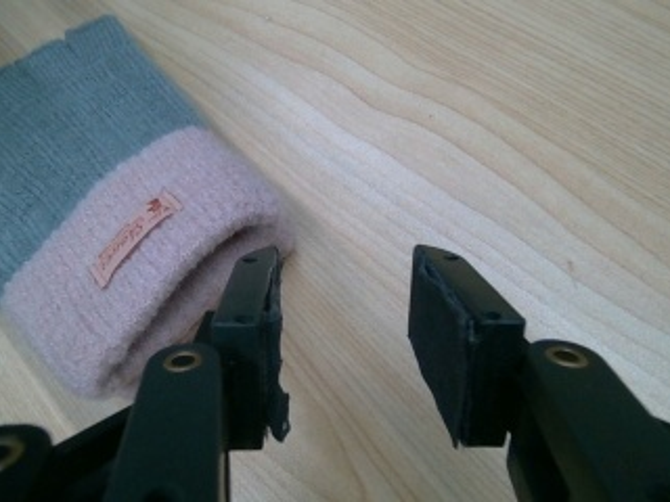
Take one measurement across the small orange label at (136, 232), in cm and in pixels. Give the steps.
Actual span: about 3.1 cm
Edge pixels: (95, 275), (171, 197)
Span in pixels = sqrt((171 - 95)^2 + (275 - 197)^2) = 109 px
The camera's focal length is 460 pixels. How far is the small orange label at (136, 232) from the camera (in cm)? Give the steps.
Depth = focal length * actual span / span in pixels = 460 * 3.1 / 109 = 13.1 cm
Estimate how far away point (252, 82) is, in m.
0.197
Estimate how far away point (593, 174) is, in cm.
16.5
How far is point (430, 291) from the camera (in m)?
0.086
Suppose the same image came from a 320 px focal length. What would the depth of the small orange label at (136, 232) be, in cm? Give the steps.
Depth = focal length * actual span / span in pixels = 320 * 3.1 / 109 = 9.1 cm
